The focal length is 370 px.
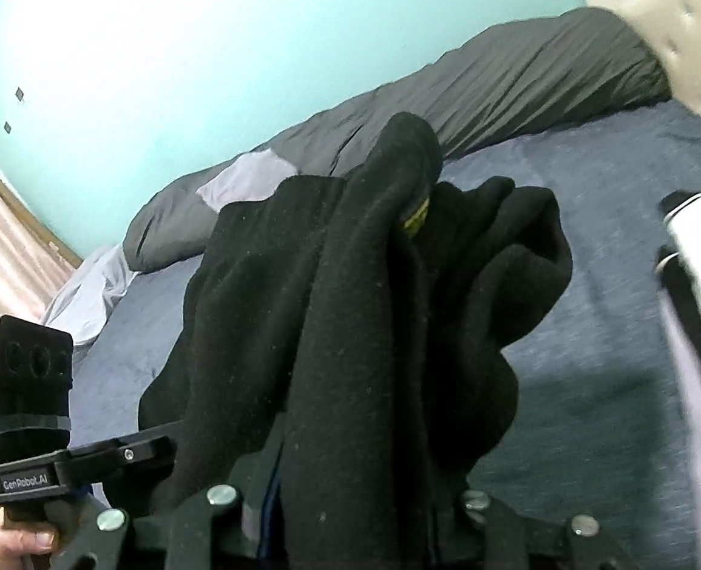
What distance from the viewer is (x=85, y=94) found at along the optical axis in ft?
3.804

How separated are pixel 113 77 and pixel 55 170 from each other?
70.9cm

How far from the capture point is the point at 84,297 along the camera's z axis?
1.384 metres

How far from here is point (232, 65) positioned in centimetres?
106.6

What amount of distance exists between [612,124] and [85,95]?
72.36 inches

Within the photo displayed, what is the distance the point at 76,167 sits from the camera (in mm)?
1425

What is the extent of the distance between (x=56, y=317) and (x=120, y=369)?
0.893m

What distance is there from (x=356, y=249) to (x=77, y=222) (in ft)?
7.285

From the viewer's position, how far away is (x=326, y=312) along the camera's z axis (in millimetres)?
96

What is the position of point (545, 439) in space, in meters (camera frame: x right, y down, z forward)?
(0.186, 0.141, 0.297)

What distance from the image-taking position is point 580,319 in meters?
0.371

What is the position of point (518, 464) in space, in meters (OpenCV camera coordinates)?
(0.159, 0.163, 0.294)

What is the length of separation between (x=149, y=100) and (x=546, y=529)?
5.257 ft

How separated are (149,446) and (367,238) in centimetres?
12.4

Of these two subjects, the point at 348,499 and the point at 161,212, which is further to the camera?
the point at 161,212

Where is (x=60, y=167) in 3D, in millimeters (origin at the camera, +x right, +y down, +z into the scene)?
(-1475, -665, 1432)

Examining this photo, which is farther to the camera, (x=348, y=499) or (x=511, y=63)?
(x=511, y=63)

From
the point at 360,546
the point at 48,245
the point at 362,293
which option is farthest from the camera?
the point at 48,245

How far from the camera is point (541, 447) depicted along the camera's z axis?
293 mm

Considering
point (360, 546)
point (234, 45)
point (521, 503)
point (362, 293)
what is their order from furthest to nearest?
point (234, 45), point (521, 503), point (362, 293), point (360, 546)

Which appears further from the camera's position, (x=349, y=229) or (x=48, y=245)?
(x=48, y=245)

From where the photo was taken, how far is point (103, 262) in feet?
4.801

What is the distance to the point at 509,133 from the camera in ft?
2.352
